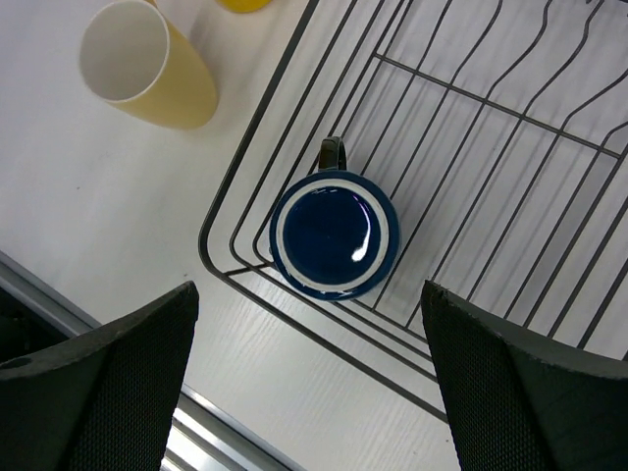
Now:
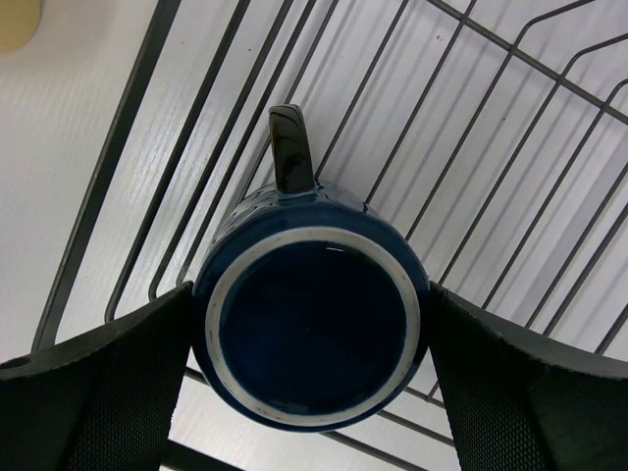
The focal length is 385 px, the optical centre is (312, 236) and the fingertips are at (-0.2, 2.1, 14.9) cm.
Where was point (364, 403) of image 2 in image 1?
[357, 279]
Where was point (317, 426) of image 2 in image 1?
[331, 292]
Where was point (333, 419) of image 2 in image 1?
[340, 288]
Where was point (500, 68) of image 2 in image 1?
[478, 111]
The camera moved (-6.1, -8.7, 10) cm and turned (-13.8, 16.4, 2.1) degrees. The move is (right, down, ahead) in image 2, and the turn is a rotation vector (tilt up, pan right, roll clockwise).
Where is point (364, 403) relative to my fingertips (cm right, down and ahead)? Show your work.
Match in image 1: (357, 279)
Lens distortion: small
Corrected for the turn = (357, 279) rotated by (13.8, -16.4, -2.1) degrees = (245, 186)
Parallax in y = 186 − 403 = -217 px
Pixels from centre = 186 − 236 = -50 px
Depth = (focal length × move down − pixels from centre × move ahead) ÷ parallax = (385 × (-8.7) − (-50) × 10) ÷ (-217) = (-3349.5 − (-500)) ÷ (-217) = -2849.5 ÷ (-217) = 13.1 cm
Right of the camera = (x − centre x) × depth ÷ focal length = (364 − 312) × 13.1 ÷ 385 = 1.8 cm
Down from the camera = (y − centre y) × depth ÷ focal length = (403 − 236) × 13.1 ÷ 385 = 5.7 cm
Offset = (right, down, depth) − fingertips = (1.8, 5.7, 13.1) − (-0.2, 2.1, 14.9) = (2.0, 3.6, -1.8) cm
If I closed now, would that point be between the fingertips? maybe
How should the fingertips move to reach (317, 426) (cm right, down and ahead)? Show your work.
Match in image 1: (331, 292)
Lens distortion: small
Corrected for the turn = (331, 292) rotated by (13.8, -16.4, -2.1) degrees = (219, 200)
Parallax in y = 200 − 426 = -226 px
Pixels from centre = 200 − 236 = -36 px
Depth = (focal length × move down − pixels from centre × move ahead) ÷ parallax = (385 × (-8.7) − (-36) × 10) ÷ (-226) = (-3349.5 − (-360)) ÷ (-226) = -2989.5 ÷ (-226) = 13.2 cm
Right of the camera = (x − centre x) × depth ÷ focal length = (317 − 312) × 13.2 ÷ 385 = 0.2 cm
Down from the camera = (y − centre y) × depth ÷ focal length = (426 − 236) × 13.2 ÷ 385 = 6.5 cm
Offset = (right, down, depth) − fingertips = (0.2, 6.5, 13.2) − (-0.2, 2.1, 14.9) = (0.4, 4.4, -1.7) cm
If I closed now, would that point be between the fingertips? maybe
